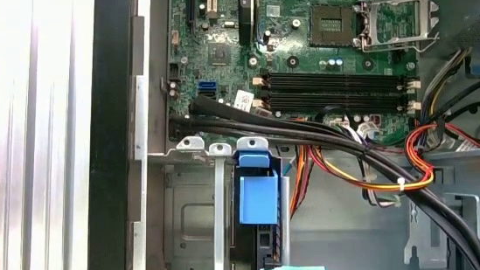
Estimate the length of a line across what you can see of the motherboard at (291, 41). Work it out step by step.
Real size ≈ 24.0 cm
Edges: (170, 38), (421, 45)
Size in pixels = sqrt((421 - 170)^2 + (45 - 38)^2) = 251 px
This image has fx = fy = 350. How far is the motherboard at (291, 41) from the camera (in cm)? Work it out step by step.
Distance = focal length * real size / size in pixels = 350 * 24.0 / 251 = 33.5 cm
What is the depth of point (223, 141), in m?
0.33
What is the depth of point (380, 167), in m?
0.27
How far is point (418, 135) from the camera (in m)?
0.33
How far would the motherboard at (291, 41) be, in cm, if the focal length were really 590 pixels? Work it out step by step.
Distance = focal length * real size / size in pixels = 590 * 24.0 / 251 = 56.4 cm
